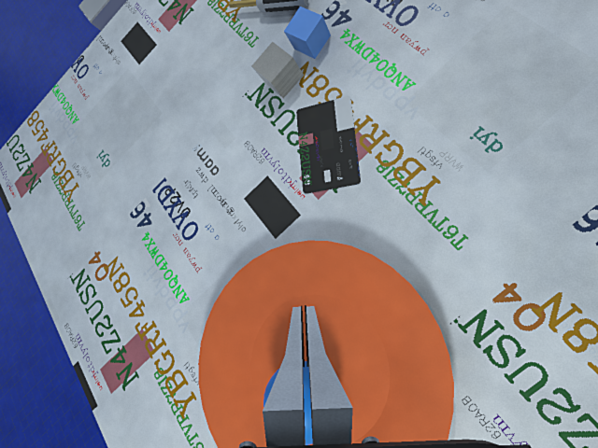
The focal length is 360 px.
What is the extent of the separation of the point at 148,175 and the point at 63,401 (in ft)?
4.801

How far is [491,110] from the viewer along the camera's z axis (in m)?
0.291

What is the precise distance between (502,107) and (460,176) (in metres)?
0.063

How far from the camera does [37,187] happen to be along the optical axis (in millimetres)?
472

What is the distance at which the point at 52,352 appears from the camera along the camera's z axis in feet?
4.865

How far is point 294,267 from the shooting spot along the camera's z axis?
0.313m

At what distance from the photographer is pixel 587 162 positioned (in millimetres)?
262

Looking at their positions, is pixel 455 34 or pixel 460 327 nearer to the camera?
pixel 460 327

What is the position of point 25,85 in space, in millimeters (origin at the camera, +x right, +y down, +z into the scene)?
(-1405, -713, 1872)

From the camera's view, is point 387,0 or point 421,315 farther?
point 387,0

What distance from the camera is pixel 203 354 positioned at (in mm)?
324

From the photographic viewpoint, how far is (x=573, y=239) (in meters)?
0.257

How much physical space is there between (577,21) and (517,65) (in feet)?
0.168

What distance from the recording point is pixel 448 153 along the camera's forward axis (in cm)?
29.7

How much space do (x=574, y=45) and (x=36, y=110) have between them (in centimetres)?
61.3

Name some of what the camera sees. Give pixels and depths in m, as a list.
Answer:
- card [328,146]: 0.335 m
- cube [307,32]: 0.333 m
- block [277,69]: 0.335 m
- plate [357,335]: 0.293 m

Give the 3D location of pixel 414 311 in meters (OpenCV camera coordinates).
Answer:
(0.086, 0.065, 0.270)

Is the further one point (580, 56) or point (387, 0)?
point (387, 0)
